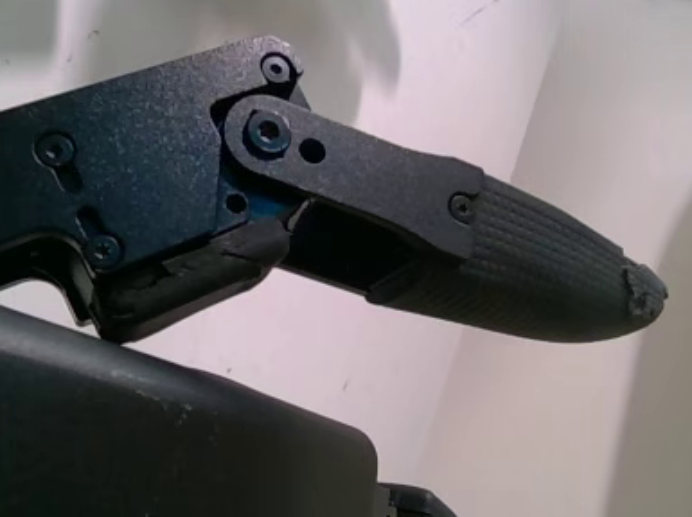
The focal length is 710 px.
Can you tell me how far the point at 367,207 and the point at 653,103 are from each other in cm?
106.5

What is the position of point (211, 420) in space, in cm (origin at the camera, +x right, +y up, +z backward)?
(-1.4, -1.7, -7.1)

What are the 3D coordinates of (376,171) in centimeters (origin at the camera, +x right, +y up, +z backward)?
(0.4, 1.2, -9.4)

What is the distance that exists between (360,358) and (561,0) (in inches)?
21.88

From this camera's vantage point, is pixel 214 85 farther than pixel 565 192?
No

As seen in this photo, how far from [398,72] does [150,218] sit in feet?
1.415

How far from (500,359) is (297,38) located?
568 millimetres

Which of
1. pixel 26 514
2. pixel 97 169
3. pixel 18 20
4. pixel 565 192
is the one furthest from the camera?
pixel 565 192

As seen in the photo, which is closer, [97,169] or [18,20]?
[97,169]

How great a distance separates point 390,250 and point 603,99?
1.063 meters

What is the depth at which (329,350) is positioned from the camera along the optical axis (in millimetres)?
464

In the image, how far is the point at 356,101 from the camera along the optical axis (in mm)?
444

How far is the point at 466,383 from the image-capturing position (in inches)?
32.81

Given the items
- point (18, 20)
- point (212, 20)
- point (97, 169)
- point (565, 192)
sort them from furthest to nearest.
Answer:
point (565, 192) > point (212, 20) > point (18, 20) > point (97, 169)

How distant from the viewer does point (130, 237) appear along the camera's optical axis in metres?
0.080

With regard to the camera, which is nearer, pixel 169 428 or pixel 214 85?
pixel 169 428

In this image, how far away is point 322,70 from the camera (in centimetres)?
40.5

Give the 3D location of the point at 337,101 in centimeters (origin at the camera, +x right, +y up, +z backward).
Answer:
(-0.6, 9.4, -42.3)

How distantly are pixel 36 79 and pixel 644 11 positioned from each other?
3.621ft

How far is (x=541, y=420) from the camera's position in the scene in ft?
2.635

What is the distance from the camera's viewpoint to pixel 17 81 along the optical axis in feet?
0.773

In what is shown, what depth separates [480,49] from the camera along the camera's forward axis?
0.625 meters

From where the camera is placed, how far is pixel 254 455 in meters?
0.076
